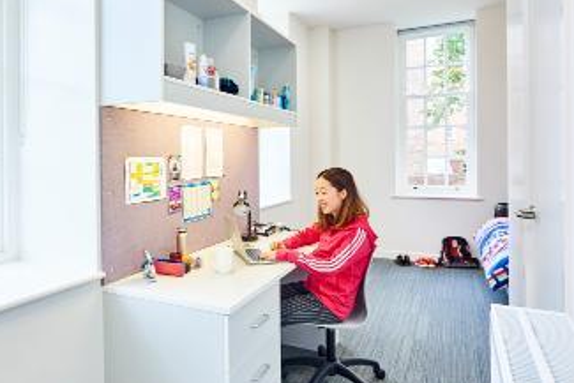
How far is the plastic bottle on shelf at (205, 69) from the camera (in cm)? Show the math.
Opposite edges: (206, 54), (205, 86)
Physical span ≈ 14.5 cm
Span in the image = √((206 - 205)² + (86 - 54)²) = 32 px
Focal length ≈ 420 px
Distance = focal length × physical span / span in the image = 420 × 14.5 / 32 = 190.3 cm
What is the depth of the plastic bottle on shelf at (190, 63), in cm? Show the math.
Opposite edges: (190, 42), (190, 83)
Physical span ≈ 17.7 cm
Span in the image = 83 - 42 = 41 px
Distance = focal length × physical span / span in the image = 420 × 17.7 / 41 = 181.3 cm
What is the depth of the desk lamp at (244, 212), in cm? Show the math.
Opposite edges: (239, 191), (250, 241)
Physical span ≈ 31.3 cm
Span in the image = √((250 - 239)² + (241 - 191)²) = 51 px
Distance = focal length × physical span / span in the image = 420 × 31.3 / 51 = 257.8 cm
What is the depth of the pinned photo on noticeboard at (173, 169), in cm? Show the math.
Opposite edges: (173, 154), (175, 181)
Physical span ≈ 13.7 cm
Span in the image = √((175 - 173)² + (181 - 154)²) = 27 px
Distance = focal length × physical span / span in the image = 420 × 13.7 / 27 = 213.1 cm
